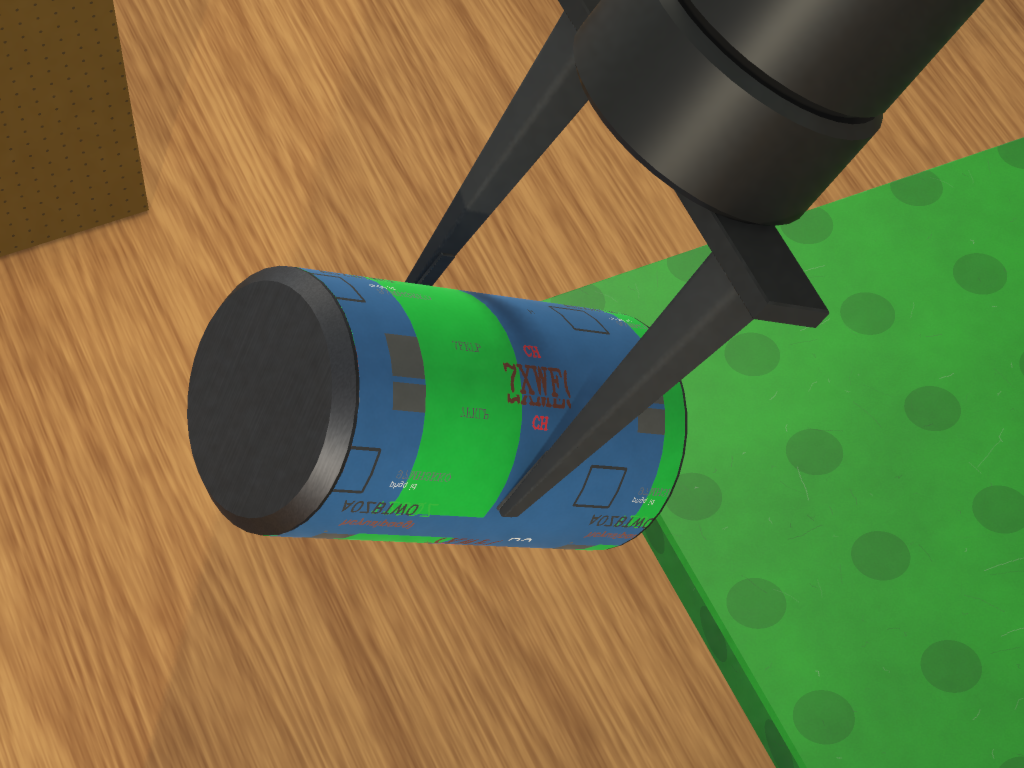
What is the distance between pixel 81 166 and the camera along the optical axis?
6.507 feet

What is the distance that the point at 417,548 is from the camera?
1.852 m

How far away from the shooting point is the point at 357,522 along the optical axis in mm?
589

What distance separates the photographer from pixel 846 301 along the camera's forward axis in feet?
3.658

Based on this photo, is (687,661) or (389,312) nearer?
(389,312)

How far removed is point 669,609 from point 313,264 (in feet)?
1.449

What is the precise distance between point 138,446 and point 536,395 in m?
1.337

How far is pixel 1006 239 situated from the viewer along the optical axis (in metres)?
1.138

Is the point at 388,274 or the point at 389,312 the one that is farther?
the point at 388,274

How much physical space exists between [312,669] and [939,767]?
0.880 meters

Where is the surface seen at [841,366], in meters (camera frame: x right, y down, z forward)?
(0.148, -0.008, 1.092)

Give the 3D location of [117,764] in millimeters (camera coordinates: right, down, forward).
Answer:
(-283, 273, 1738)

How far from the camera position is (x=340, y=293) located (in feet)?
1.904

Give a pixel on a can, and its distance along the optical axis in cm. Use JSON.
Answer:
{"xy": [418, 414], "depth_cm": 58.1}

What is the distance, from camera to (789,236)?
113.9cm

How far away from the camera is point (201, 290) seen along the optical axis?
6.585ft

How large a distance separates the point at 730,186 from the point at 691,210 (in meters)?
0.015

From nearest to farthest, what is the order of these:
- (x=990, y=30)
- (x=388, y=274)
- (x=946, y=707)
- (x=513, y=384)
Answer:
(x=513, y=384) < (x=946, y=707) < (x=388, y=274) < (x=990, y=30)
